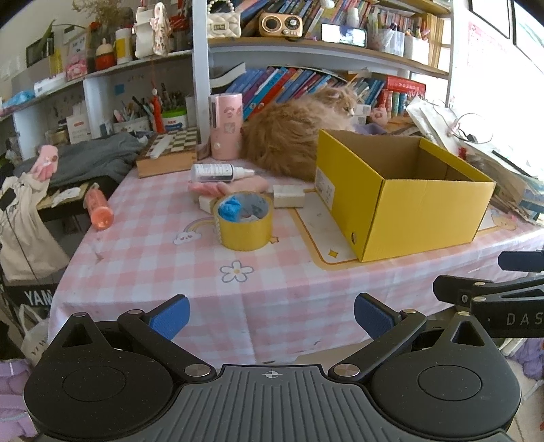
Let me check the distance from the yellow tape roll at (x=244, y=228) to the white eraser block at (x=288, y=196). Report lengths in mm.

124 mm.

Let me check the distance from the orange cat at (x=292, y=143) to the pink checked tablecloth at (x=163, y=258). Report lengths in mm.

344 mm.

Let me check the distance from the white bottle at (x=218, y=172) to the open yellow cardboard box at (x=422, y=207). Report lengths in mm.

327 mm.

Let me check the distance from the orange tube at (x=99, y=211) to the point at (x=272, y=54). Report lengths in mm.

838 mm.

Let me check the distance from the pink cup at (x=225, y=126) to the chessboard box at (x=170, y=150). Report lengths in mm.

145 mm.

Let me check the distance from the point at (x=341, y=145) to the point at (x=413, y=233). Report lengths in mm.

158 mm.

